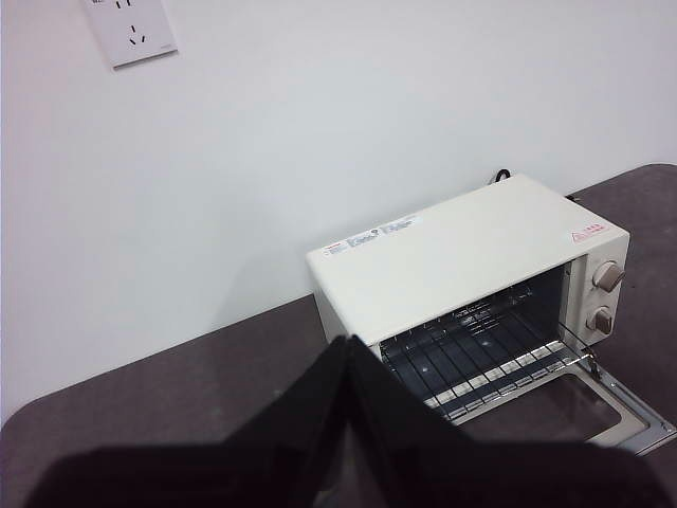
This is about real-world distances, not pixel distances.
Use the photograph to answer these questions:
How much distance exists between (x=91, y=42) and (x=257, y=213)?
335 millimetres

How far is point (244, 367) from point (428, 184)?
47.5cm

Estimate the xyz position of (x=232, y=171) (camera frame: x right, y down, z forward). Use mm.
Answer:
(-183, -133, 772)

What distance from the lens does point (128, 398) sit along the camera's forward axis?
2.625ft

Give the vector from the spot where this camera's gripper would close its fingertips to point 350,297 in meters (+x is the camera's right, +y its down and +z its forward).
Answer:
(0.004, 0.023, 0.455)

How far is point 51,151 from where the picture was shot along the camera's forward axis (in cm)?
67.0

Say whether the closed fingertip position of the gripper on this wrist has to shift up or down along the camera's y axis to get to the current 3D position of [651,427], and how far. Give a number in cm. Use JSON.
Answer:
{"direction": "down", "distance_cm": 16.7}

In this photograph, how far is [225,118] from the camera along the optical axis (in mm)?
728

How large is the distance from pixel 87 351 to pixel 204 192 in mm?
355

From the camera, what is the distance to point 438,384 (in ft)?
2.168

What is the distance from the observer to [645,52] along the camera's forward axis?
94.0cm

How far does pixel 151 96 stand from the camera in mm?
679

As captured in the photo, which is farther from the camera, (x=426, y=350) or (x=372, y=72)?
(x=372, y=72)

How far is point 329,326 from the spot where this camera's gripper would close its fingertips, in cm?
56.3

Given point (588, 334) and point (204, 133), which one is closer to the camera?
point (588, 334)

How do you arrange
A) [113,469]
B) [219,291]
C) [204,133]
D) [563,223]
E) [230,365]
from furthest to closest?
[219,291] → [230,365] → [204,133] → [563,223] → [113,469]

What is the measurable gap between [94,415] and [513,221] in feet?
2.352

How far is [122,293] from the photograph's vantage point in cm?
80.9

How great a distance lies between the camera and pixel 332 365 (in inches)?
4.28

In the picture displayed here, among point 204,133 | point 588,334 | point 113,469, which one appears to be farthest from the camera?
point 204,133

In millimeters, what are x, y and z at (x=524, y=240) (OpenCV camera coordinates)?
(224, -18, 608)

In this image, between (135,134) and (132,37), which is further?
(135,134)

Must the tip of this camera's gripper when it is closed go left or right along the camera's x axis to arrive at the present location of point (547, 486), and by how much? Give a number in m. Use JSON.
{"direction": "right", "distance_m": 0.020}

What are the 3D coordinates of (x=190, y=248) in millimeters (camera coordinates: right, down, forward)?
(-262, -11, 811)

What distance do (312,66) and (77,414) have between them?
67.6 cm

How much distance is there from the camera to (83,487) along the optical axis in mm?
52

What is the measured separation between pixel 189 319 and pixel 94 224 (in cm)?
23.7
